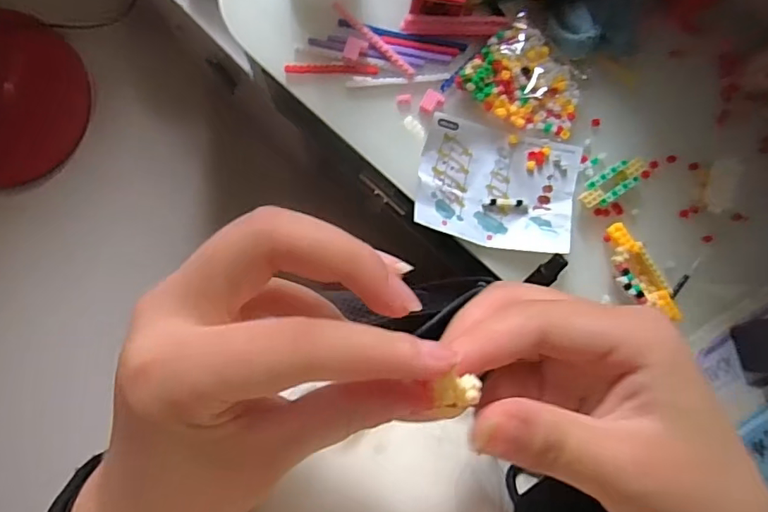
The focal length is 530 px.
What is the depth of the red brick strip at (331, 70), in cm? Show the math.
Edge pixels: (284, 68), (379, 69)
True size: about 9.8 cm
Size in pixels = sqrt((379 - 284)^2 + (69 - 68)^2) = 95 px
Depth = focal length * true size / size in pixels = 530 * 9.8 / 95 = 54.7 cm
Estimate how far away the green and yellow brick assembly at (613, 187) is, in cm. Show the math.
Edge pixels: (581, 204), (647, 162)
True size: about 8.1 cm
Size in pixels = sqrt((647 - 581)^2 + (204 - 162)^2) = 78 px
Depth = focal length * true size / size in pixels = 530 * 8.1 / 78 = 55.0 cm
